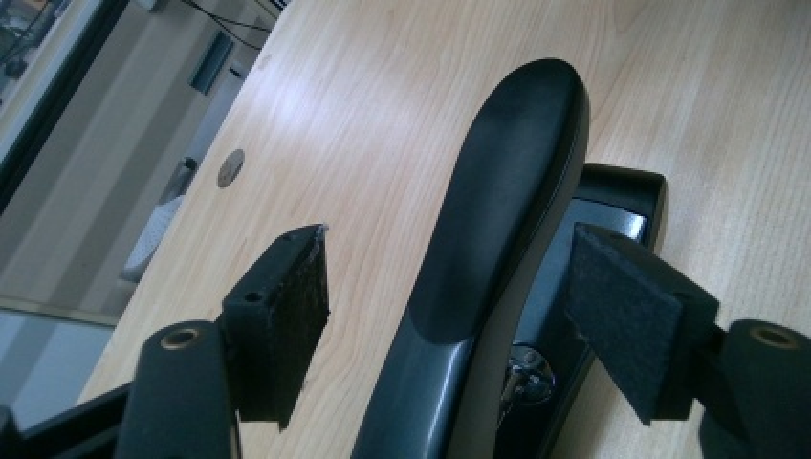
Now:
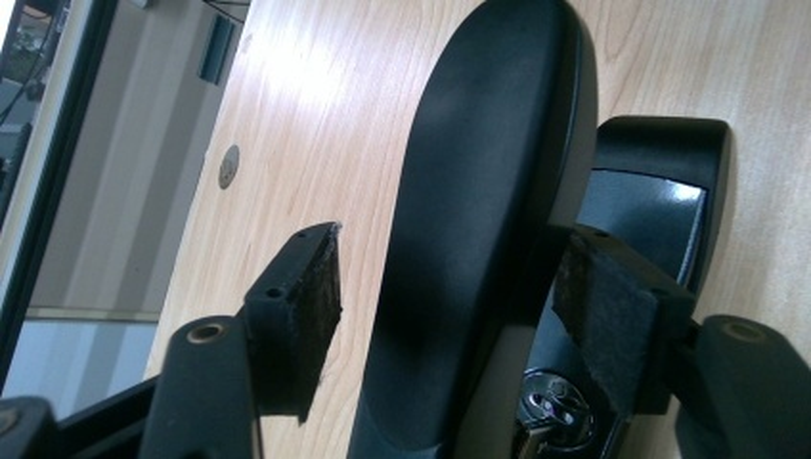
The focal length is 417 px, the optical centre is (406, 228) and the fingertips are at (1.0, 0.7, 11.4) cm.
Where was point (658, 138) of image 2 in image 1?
[618, 181]
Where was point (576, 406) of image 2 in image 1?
[543, 371]
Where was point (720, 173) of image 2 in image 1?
[657, 207]
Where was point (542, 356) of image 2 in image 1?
[519, 333]
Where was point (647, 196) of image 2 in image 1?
[607, 219]
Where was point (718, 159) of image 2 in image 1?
[656, 198]
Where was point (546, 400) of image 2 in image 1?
[518, 365]
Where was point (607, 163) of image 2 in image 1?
[581, 194]
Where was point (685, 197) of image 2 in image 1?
[633, 222]
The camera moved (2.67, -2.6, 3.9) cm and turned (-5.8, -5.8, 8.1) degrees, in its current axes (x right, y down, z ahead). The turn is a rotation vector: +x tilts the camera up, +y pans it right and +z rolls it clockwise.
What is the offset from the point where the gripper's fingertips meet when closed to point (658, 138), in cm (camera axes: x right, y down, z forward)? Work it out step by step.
Match in image 1: (618, 181)
Lens distortion: small
Without the rotation = (618, 181) rotated by (5.8, 5.8, -8.1) degrees = (667, 98)
Shift in y = 98 − 138 = -40 px
Pixels from centre = 98 − 228 = -130 px
Depth = (focal length × move down − pixels from centre × move ahead) ÷ shift = (417 × (-2.6) − (-130) × 3.9) ÷ (-40) = (-1084.2 − (-507)) ÷ (-40) = -577.2 ÷ (-40) = 14.4 cm
Right of the camera ≈ 8.9 cm
Down from the camera ≈ -3.1 cm
From the fingertips = (right, down, depth) − fingertips = (8.9, -3.1, 14.4) − (1.0, 0.7, 11.4) = (7.9, -3.8, 3.0) cm
Between the fingers? no
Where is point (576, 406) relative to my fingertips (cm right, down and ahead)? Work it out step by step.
Match in image 1: (543, 371)
Lens distortion: small
Without the rotation = (543, 371) rotated by (5.8, 5.8, -8.1) degrees = (603, 306)
Shift in y = 306 − 406 = -100 px
Pixels from centre = 306 − 228 = 78 px
Depth = (focal length × move down − pixels from centre × move ahead) ÷ shift = (417 × (-2.6) − 78 × 3.9) ÷ (-100) = (-1084.2 − 304.2) ÷ (-100) = -1388.4 ÷ (-100) = 13.9 cm
Right of the camera = (x − centre x) × depth ÷ focal length = (576 − 406) × 13.9 ÷ 417 = 5.7 cm
Down from the camera = (y − centre y) × depth ÷ focal length = (406 − 228) × 13.9 ÷ 417 = 5.9 cm
From the fingertips = (right, down, depth) − fingertips = (5.7, 5.9, 13.9) − (1.0, 0.7, 11.4) = (4.7, 5.2, 2.5) cm
Between the fingers? no
